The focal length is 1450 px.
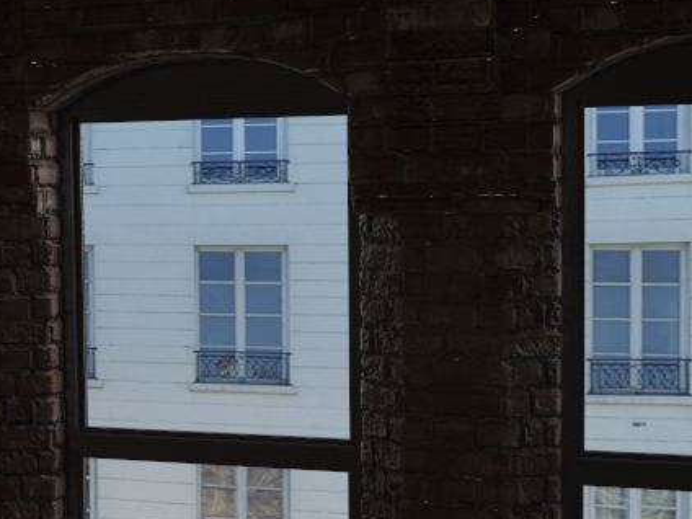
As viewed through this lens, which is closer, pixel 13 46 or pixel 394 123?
pixel 394 123

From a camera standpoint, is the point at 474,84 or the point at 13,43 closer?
the point at 474,84

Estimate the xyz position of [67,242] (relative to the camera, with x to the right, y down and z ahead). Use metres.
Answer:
(-0.83, -0.05, 4.27)

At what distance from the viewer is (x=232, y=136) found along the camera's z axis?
4.17 m

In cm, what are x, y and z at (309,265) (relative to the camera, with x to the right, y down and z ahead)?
(-11, 2, 414)

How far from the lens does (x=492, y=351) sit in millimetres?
3820

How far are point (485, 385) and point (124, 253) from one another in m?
1.17

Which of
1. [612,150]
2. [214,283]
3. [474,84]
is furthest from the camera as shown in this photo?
[214,283]

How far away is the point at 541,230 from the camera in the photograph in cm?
383

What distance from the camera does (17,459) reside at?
4.21m

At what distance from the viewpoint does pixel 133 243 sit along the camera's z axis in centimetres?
426

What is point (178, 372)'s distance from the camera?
4251mm

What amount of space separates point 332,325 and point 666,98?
109 cm

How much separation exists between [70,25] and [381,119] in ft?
3.06

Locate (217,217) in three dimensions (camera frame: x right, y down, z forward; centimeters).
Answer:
(-37, -12, 420)

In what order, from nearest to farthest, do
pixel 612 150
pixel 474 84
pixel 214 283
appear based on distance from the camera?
pixel 474 84 < pixel 612 150 < pixel 214 283

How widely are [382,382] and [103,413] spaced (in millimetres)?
921

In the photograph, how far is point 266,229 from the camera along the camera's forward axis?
4.16 meters

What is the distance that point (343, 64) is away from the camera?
383cm

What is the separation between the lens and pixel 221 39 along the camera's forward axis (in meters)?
3.91

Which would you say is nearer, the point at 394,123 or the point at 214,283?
the point at 394,123

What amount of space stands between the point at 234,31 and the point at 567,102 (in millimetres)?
903

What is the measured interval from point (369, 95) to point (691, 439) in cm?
124
